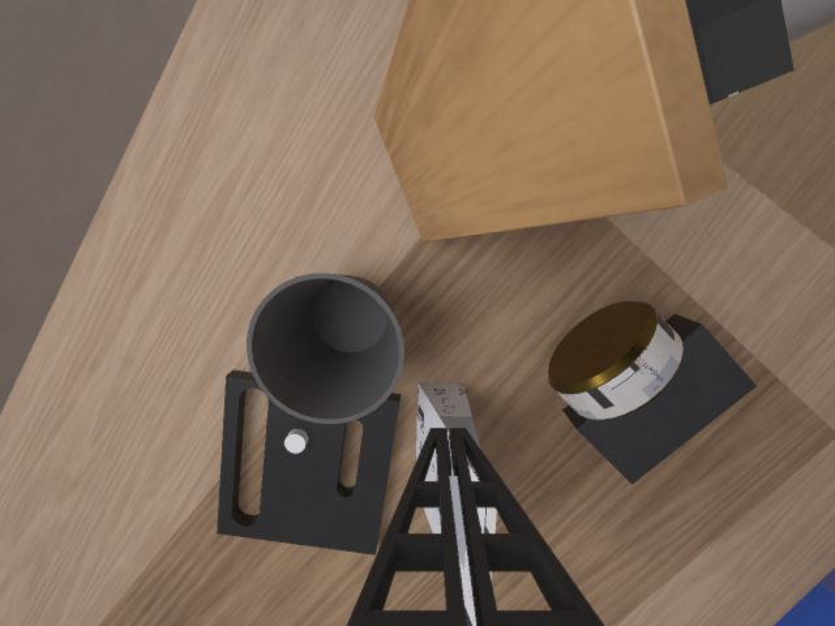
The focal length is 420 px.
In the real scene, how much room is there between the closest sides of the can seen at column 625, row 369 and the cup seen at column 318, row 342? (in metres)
0.111
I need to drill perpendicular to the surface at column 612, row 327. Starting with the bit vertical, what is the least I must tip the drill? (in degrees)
90
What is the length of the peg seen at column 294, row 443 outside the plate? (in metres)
0.009
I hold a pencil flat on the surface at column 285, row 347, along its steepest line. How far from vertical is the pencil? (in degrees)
9
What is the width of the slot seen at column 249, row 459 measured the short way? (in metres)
0.023
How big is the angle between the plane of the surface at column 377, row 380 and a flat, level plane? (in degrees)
81
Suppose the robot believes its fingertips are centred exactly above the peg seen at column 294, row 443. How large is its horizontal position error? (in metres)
0.149
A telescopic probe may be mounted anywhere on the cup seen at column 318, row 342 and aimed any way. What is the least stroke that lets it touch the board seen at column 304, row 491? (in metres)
0.025
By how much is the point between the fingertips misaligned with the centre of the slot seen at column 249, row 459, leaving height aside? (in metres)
0.193
